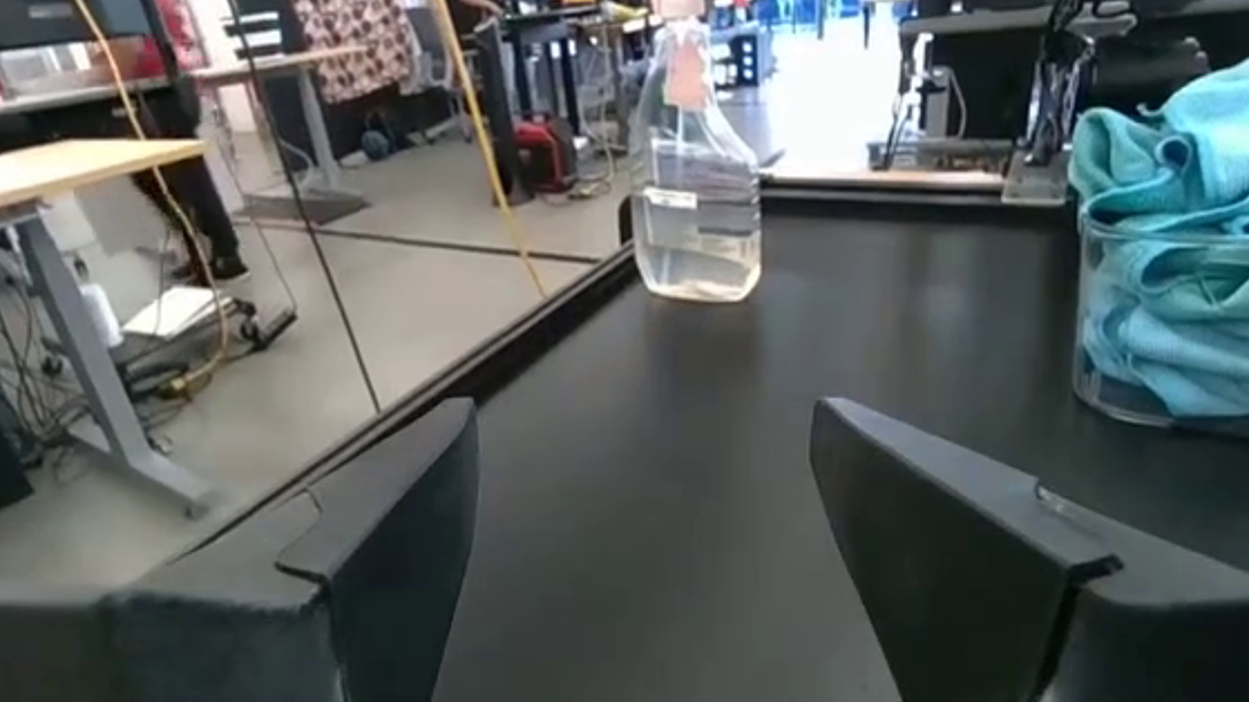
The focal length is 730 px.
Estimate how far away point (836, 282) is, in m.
0.594
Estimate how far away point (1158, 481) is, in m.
0.340
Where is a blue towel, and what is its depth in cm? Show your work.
Location: (1178, 168)
Opposite edges: (1179, 92), (1179, 414)
Span in pixels = 414 - 92 = 322 px
True span ≈ 17.7 cm
Distance = focal length × true span / span in pixels = 730 × 17.7 / 322 = 40.1 cm
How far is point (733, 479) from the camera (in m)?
0.382
